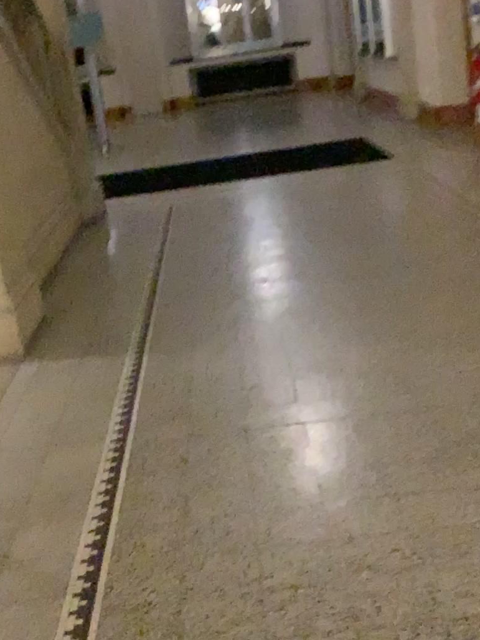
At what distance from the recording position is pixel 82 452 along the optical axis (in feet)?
11.2

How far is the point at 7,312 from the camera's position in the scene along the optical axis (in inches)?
180

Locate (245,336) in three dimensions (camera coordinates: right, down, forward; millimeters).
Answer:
(26, 69, 4364)

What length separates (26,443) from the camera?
354cm

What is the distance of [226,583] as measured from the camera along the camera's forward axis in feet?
8.22

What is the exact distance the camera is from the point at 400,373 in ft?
12.2

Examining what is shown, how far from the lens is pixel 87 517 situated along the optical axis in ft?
9.63

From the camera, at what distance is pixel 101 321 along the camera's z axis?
487 cm

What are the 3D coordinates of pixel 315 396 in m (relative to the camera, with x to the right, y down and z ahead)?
(0.27, 0.28, 3.61)

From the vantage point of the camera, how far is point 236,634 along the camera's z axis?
7.52ft

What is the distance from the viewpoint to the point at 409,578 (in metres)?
2.42
